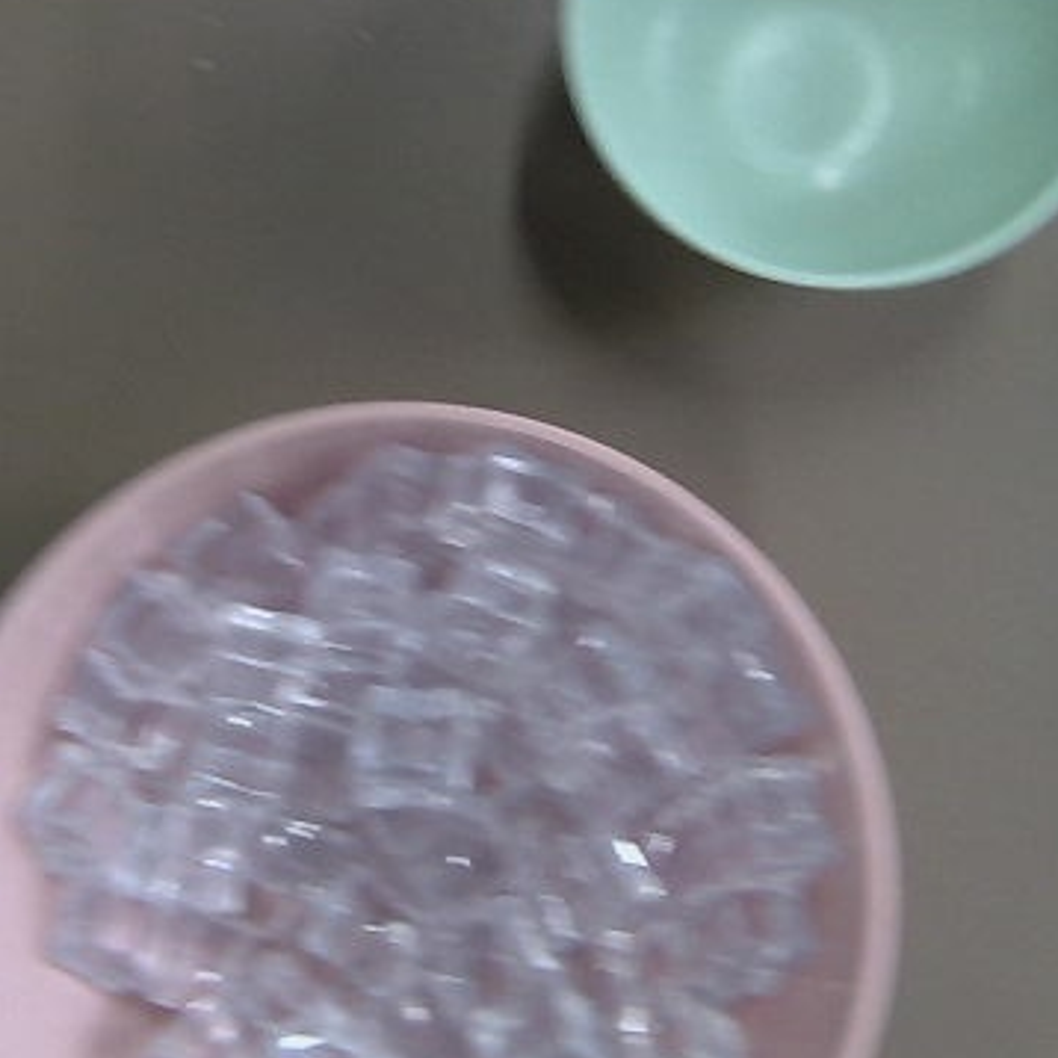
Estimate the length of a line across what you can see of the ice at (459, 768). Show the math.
True size ≈ 17.5 cm
Edge pixels: (42, 768), (826, 768)
Size in the image = 826 − 42 = 784 px
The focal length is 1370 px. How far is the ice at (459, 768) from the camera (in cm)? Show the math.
Depth = focal length × true size / size in the image = 1370 × 17.5 / 784 = 30.6 cm
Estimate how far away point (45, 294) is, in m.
0.39
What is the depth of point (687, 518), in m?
0.29
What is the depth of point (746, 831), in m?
0.30
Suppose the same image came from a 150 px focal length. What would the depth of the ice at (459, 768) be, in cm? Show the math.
Depth = focal length × true size / size in the image = 150 × 17.5 / 784 = 3.3 cm
